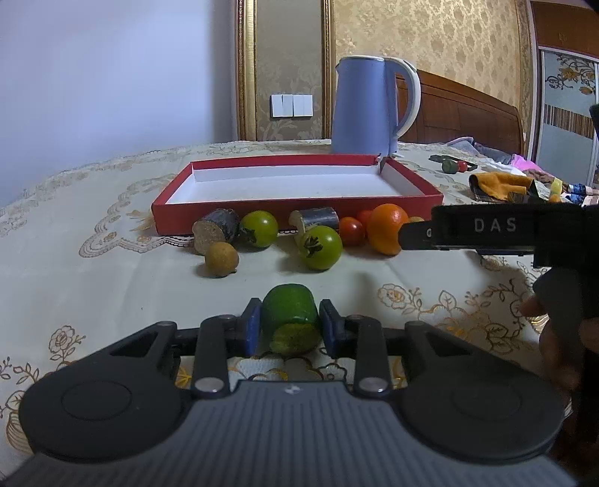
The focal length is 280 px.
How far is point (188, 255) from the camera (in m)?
0.23
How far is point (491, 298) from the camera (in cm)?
17.2
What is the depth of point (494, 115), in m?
1.48
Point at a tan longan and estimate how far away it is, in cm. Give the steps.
Location: (222, 259)
Edges: (221, 241), (221, 277)
Size in the image = 277 - 241 = 36 px
True size ~ 2.7 cm
Distance from the camera = focal length * true size / size in the image = 280 * 2.7 / 36 = 21.0 cm
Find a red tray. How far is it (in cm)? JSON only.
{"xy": [180, 217], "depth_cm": 25.6}
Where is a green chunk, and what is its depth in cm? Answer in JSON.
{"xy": [289, 310], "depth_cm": 12.8}
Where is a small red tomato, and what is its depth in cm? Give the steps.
Location: (351, 231)
Edges: (351, 217), (351, 246)
Size in the image = 246 - 217 = 29 px
True size ~ 2.5 cm
Distance from the camera = focal length * true size / size in the image = 280 * 2.5 / 29 = 24.1 cm
